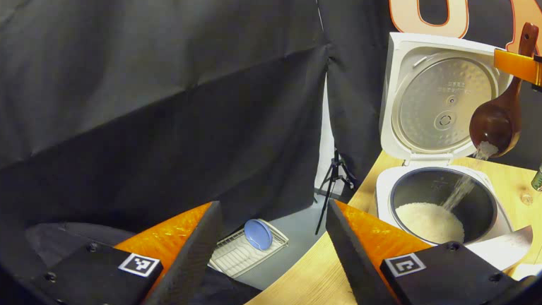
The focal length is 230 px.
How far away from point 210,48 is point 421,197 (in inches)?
24.11

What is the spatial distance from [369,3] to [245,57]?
587mm

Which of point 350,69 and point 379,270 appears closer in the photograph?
point 379,270

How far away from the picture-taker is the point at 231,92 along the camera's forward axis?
567 mm

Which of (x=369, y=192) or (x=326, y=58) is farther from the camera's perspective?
(x=326, y=58)

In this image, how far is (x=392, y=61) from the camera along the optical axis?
0.26 m

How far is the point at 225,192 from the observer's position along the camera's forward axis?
70.8 cm

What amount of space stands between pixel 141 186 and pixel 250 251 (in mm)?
891

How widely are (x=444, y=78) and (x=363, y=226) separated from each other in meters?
0.30

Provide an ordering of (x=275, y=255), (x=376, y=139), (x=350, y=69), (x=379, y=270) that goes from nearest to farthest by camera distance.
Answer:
(x=379, y=270), (x=350, y=69), (x=376, y=139), (x=275, y=255)

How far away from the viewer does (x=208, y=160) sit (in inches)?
23.52

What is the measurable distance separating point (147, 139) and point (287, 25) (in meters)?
0.60

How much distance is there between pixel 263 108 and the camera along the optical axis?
70.6cm

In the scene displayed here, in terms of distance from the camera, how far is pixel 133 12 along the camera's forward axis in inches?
11.99

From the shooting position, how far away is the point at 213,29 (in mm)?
453

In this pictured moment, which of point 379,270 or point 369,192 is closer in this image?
point 379,270

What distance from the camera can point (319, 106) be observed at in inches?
38.75

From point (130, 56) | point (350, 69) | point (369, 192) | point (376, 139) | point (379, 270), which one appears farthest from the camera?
point (376, 139)

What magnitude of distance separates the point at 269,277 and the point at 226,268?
0.23 m

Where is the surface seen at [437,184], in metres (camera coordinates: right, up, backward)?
(0.331, -0.091, -0.363)

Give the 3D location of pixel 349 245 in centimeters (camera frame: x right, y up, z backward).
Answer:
(4.0, -5.8, -10.6)

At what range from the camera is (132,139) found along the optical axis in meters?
0.41

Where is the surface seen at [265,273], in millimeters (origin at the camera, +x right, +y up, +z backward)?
(-31, -744, -1047)
